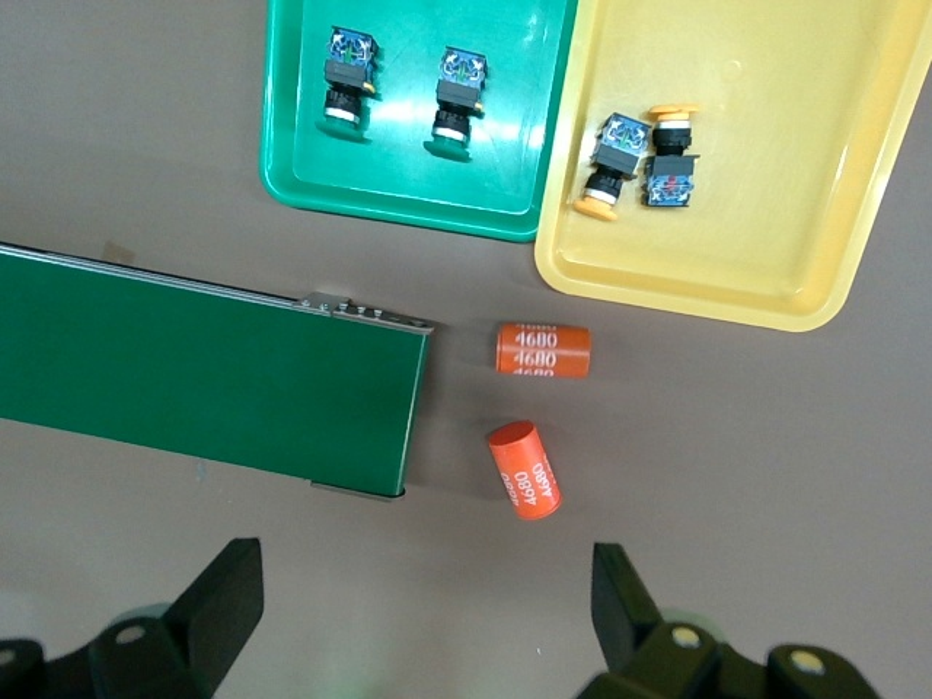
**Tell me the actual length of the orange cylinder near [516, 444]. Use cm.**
8.8 centimeters.

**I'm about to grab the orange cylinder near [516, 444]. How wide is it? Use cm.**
4.5 centimeters.

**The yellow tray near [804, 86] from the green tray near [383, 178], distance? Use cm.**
35.3 centimeters.

